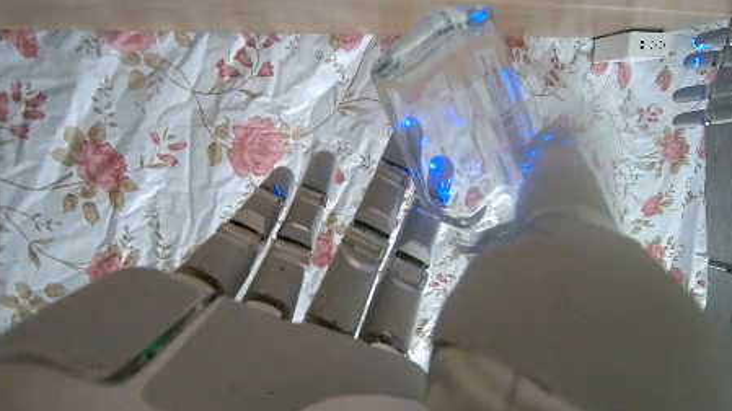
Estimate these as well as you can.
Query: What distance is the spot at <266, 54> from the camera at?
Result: 517 mm
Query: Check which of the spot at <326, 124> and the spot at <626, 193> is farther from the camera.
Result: The spot at <626, 193>
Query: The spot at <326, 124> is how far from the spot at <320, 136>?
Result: 19 mm
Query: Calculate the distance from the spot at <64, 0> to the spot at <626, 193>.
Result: 1043 mm
